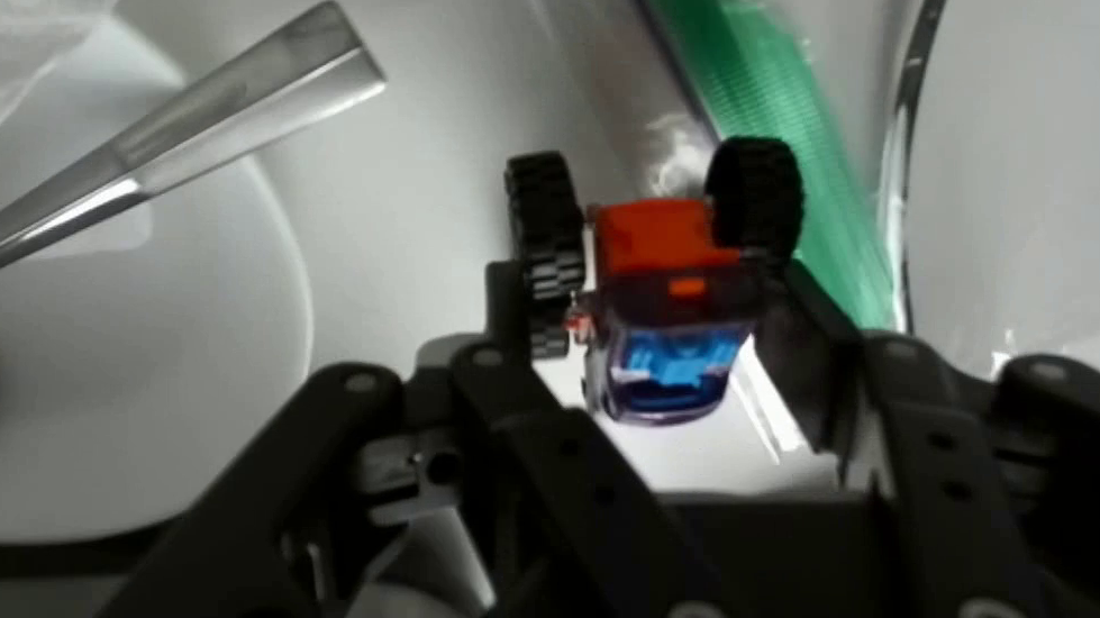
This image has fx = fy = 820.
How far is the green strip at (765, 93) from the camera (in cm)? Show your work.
True size ≈ 2.4 cm
Edge pixels: (711, 132), (808, 63)
Size in the image = √((808 − 711)² + (132 − 63)²) = 119 px
Distance from the camera = focal length × true size ÷ size in the image = 820 × 2.4 ÷ 119 = 16.5 cm
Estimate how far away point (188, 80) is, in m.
0.168
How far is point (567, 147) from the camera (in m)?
0.185
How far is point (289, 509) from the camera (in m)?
0.092
